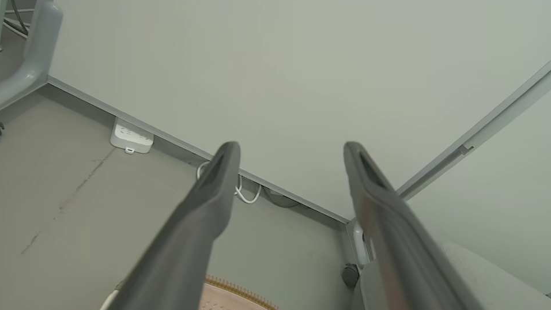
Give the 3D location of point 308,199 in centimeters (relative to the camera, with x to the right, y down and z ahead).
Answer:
(10.2, 13.6, 87.4)

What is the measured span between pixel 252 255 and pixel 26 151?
53.2 centimetres

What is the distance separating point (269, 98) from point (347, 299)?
602 millimetres

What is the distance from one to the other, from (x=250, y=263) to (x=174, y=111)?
411 mm

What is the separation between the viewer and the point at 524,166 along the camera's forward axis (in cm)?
77.9

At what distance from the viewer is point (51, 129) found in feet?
2.16

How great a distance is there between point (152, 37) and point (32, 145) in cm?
33.4

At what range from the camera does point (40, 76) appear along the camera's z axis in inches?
24.80

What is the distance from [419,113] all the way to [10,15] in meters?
1.15

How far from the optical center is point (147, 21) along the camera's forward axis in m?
0.57

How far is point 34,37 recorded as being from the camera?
0.58m

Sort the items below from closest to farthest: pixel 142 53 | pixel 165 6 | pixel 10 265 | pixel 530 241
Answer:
pixel 10 265 → pixel 165 6 → pixel 142 53 → pixel 530 241

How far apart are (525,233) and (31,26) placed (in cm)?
157.5

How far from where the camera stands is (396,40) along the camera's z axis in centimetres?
57.2

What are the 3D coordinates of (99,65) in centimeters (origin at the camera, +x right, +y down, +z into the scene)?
(-38.4, -19.7, 62.9)

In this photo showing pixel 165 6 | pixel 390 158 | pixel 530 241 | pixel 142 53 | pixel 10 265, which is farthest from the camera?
pixel 530 241

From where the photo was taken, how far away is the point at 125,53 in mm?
611

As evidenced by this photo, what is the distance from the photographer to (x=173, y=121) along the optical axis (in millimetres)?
713

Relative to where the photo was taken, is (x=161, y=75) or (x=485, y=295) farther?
(x=161, y=75)

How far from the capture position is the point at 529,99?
2.118ft

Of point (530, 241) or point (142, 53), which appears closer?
point (142, 53)

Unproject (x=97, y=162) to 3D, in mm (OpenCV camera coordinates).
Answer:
(-400, 15, 669)

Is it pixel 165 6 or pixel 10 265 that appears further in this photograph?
pixel 165 6
